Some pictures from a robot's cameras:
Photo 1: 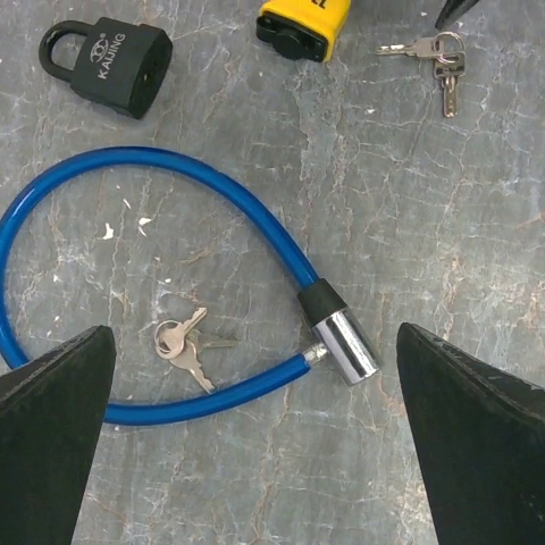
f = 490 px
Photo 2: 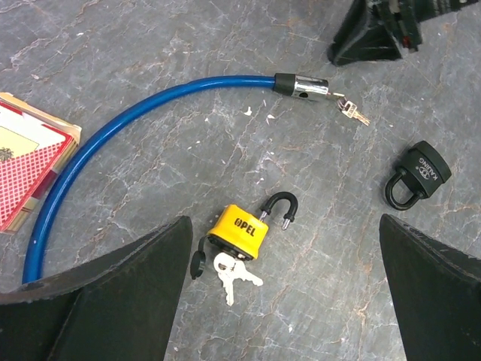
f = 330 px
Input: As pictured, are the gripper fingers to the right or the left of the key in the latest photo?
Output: Left
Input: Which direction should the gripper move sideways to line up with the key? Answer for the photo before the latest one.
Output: Left
